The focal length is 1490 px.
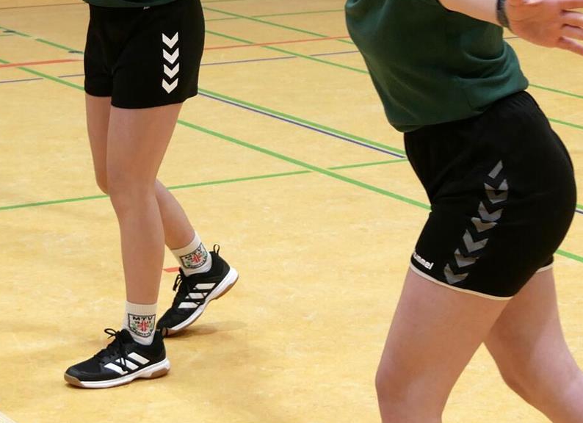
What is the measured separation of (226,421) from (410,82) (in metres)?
1.40

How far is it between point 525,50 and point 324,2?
2.56 metres

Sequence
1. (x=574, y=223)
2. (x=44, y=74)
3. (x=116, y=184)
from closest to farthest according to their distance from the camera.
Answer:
(x=116, y=184) → (x=574, y=223) → (x=44, y=74)

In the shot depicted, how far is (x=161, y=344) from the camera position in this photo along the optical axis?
3863 millimetres

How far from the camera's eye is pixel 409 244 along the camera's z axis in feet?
16.3

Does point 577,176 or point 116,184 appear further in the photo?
point 577,176

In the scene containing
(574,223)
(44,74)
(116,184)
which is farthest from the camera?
(44,74)

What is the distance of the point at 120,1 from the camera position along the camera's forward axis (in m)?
3.72

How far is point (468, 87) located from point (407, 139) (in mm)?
227

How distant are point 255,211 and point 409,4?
3.08m

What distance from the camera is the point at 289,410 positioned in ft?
11.9

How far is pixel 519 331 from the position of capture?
2.55 meters

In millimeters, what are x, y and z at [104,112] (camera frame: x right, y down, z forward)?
(-489, -258, 3875)

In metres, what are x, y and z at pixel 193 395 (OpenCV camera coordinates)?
(-0.25, 0.46, 3.74)

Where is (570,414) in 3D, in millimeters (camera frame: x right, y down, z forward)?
(470, 342, 2556)

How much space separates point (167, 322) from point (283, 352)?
0.36m

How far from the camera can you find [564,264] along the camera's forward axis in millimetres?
4729

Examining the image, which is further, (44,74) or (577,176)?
(44,74)

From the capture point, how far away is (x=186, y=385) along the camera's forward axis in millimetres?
3813

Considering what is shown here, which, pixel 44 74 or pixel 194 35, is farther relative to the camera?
pixel 44 74

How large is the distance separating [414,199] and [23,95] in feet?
8.96

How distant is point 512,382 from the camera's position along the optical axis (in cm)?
260

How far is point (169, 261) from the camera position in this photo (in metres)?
4.96
